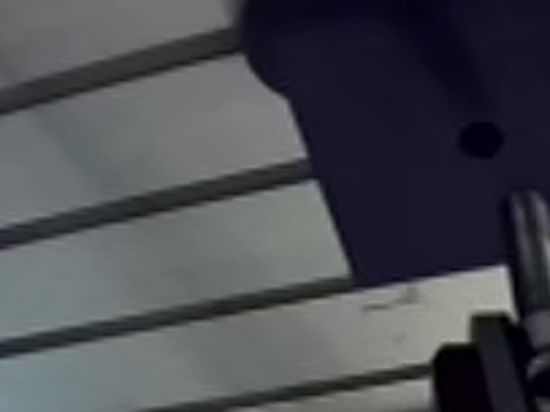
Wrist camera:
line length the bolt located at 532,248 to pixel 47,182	185 millimeters
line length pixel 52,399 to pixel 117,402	27 millimeters
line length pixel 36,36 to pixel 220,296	115 millimeters
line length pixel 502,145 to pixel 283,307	152 millimeters
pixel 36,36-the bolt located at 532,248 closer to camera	The bolt located at 532,248
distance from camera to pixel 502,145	223 millimeters
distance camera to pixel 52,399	399 millimeters
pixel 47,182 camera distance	328 millimeters
